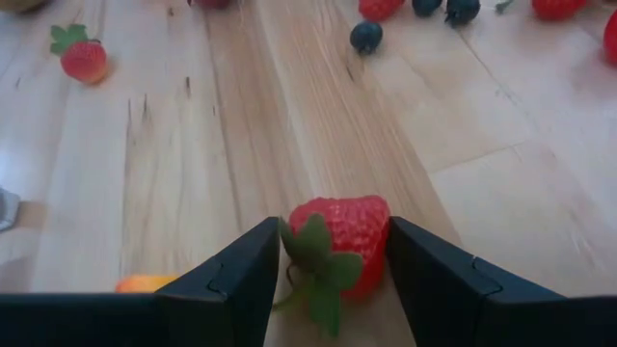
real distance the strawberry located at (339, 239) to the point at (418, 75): 8.7 cm.
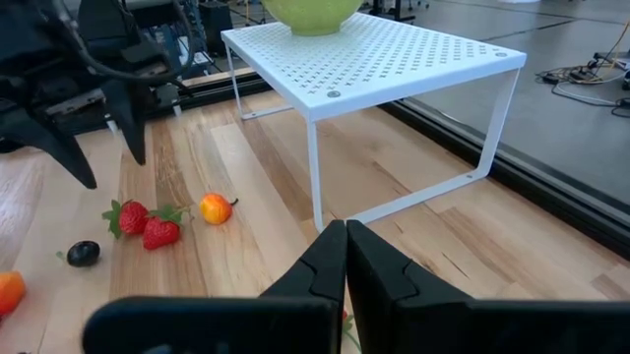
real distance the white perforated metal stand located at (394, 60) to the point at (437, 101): 255.3 cm.
